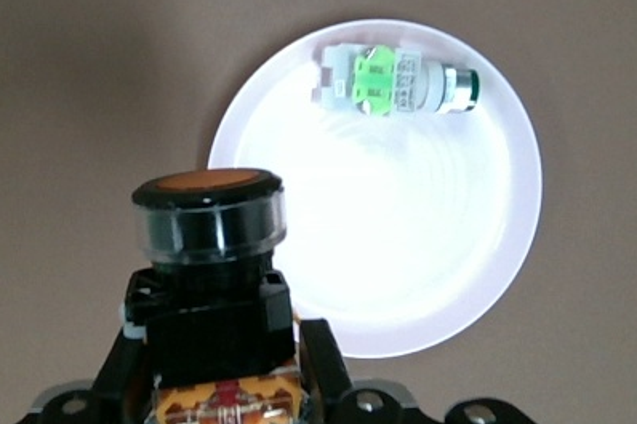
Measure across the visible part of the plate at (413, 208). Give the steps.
True size ≈ 18.4 cm
Edges: (307, 36), (476, 319)
Size in pixels = √((476 − 307)² + (319 − 36)²) = 330 px
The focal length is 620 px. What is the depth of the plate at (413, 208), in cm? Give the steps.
Depth = focal length × true size ÷ size in pixels = 620 × 18.4 ÷ 330 = 34.6 cm
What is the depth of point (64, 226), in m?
0.337
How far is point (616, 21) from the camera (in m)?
0.356
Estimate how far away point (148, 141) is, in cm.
33.8
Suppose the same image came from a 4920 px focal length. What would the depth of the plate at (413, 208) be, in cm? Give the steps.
Depth = focal length × true size ÷ size in pixels = 4920 × 18.4 ÷ 330 = 274.3 cm
